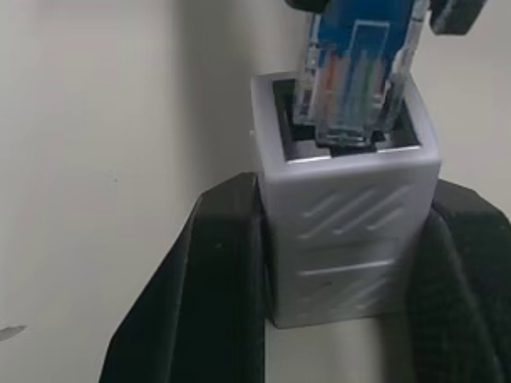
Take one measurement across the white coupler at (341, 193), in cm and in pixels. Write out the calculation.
Actual size: about 2.1 cm
Endpoints: (262, 203), (435, 183)
Size in pixels = sqrt((435 - 262)^2 + (203 - 183)^2) = 174 px
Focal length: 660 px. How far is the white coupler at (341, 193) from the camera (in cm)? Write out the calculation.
Depth = focal length * actual size / size in pixels = 660 * 2.1 / 174 = 8.0 cm
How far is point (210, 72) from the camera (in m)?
0.136
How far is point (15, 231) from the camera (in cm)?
10.9
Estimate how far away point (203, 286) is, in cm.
6.9
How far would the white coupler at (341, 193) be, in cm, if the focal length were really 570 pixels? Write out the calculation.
Depth = focal length * actual size / size in pixels = 570 * 2.1 / 174 = 6.9 cm
